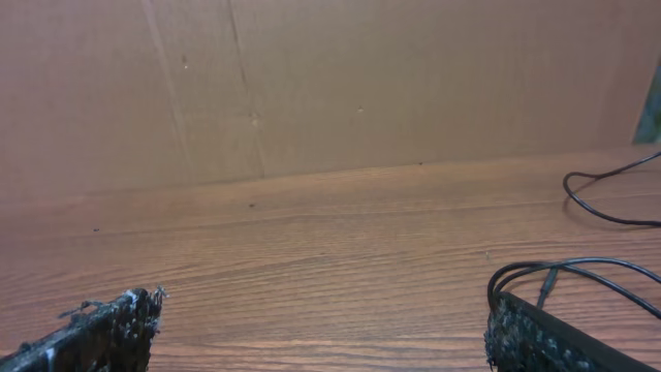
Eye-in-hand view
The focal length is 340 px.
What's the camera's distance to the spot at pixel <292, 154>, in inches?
24.9

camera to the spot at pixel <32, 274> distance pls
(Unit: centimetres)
45.7

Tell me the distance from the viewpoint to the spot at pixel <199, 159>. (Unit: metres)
0.651

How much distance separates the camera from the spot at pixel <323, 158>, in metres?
0.631

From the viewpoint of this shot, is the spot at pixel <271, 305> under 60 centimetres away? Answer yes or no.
yes

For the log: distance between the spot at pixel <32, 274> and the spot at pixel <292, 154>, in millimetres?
423

